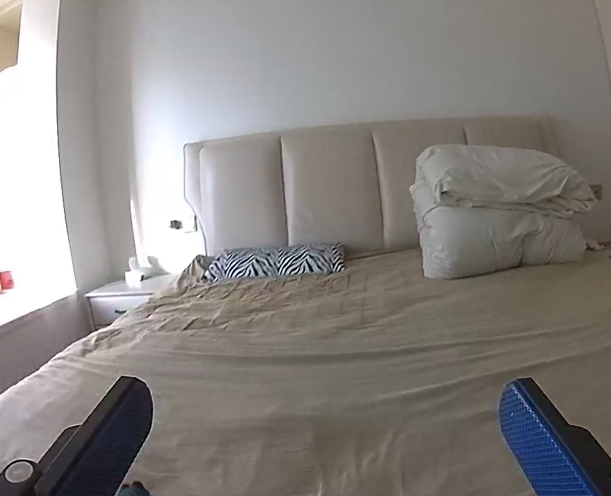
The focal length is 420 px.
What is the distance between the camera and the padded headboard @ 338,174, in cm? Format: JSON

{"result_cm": 205.1}

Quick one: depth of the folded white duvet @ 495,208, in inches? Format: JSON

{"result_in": 53.5}

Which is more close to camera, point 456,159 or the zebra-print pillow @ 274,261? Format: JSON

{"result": "point 456,159"}

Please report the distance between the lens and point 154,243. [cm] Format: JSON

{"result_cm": 239.1}

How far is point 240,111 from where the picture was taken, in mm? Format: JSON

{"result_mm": 2224}

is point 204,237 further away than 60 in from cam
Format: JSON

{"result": true}

